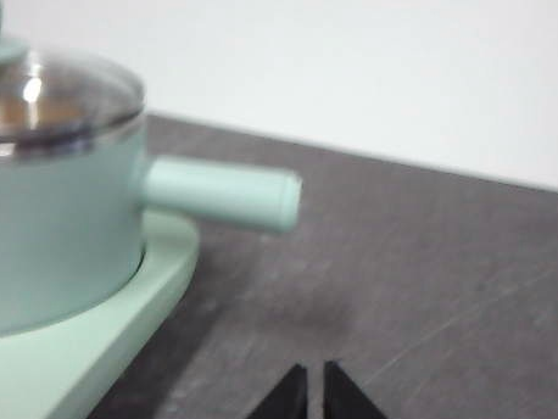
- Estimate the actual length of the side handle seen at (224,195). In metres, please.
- 0.078 m.
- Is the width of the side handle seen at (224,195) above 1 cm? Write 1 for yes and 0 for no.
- 1
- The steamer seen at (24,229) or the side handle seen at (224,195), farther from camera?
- The side handle.
